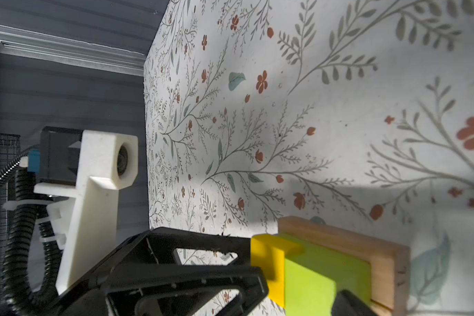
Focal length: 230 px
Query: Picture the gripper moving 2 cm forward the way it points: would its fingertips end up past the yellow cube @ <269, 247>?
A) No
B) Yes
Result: A
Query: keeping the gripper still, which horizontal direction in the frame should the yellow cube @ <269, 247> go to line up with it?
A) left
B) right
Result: A
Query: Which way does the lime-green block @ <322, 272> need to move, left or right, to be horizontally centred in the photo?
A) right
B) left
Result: B
